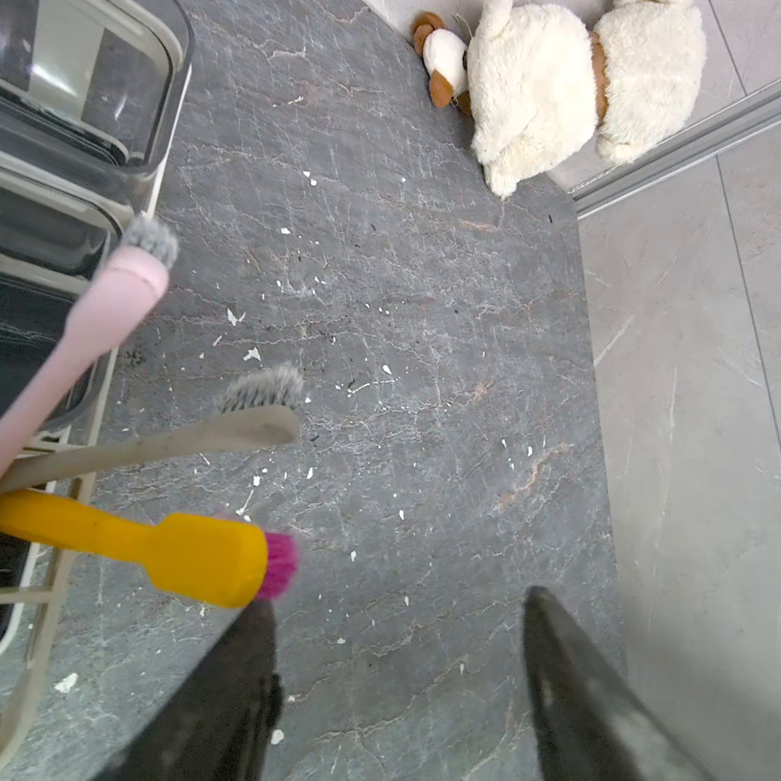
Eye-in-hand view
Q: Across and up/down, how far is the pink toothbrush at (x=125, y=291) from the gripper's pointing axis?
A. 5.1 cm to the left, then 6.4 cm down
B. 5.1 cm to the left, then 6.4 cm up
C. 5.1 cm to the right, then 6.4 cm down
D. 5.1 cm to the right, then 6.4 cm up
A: B.
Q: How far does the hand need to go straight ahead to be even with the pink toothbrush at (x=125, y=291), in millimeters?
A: 16 mm
